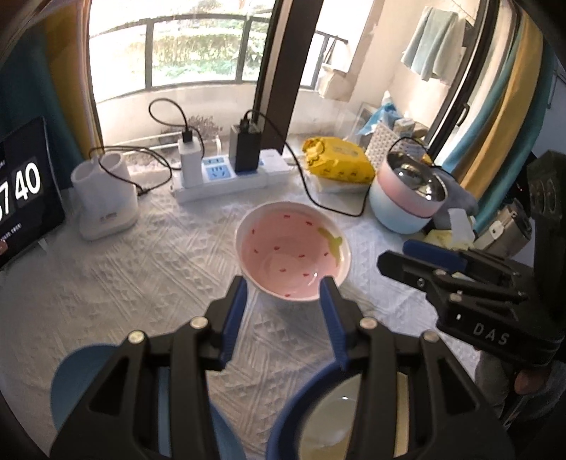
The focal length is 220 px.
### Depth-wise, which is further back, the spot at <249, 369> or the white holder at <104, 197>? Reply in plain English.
Looking at the spot at <249, 369> and the white holder at <104, 197>, the one further back is the white holder at <104, 197>.

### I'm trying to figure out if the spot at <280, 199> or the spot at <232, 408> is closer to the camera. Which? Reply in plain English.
When the spot at <280, 199> and the spot at <232, 408> are compared by distance to the camera, the closer is the spot at <232, 408>.

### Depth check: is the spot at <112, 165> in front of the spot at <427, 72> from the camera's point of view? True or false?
True

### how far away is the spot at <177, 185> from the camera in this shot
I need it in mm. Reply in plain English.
Looking through the camera, the spot at <177, 185> is about 280 mm away.

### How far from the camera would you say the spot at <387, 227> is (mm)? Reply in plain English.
The distance from the camera to the spot at <387, 227> comes out to 341 mm.

